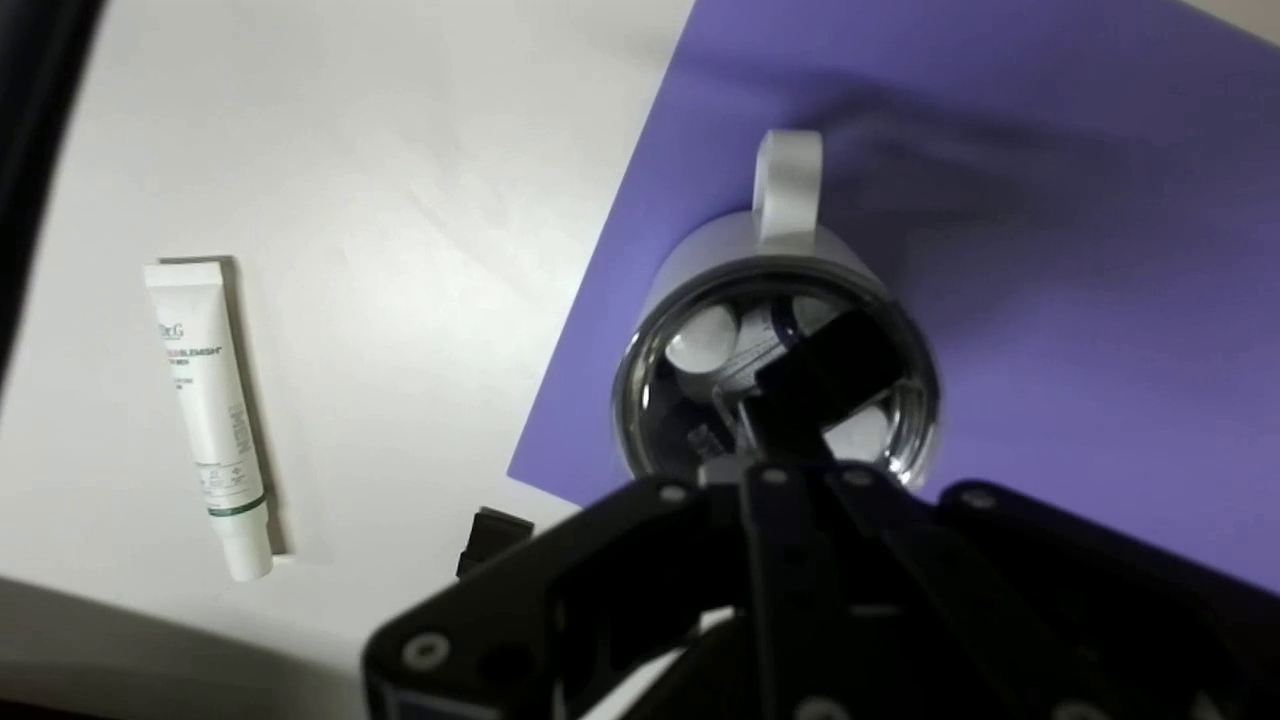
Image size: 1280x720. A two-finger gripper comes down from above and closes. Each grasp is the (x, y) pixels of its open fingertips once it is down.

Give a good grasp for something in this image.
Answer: [[159, 427], [301, 426]]

